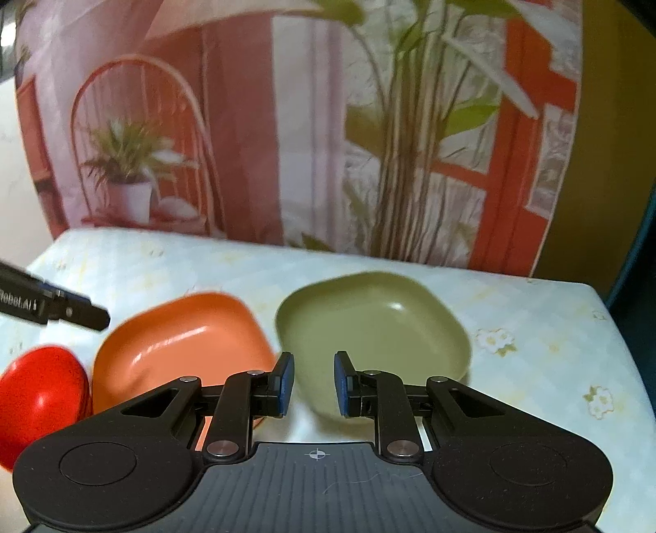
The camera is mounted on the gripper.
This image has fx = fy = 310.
The range from the camera to pixel (170, 98) is 37.2 cm.
From where the picture was taken, pixel (309, 274) is about 35.6 cm away.
Measured from the camera, the farther of pixel (319, 113) and the orange plate at (180, 345) is pixel (319, 113).
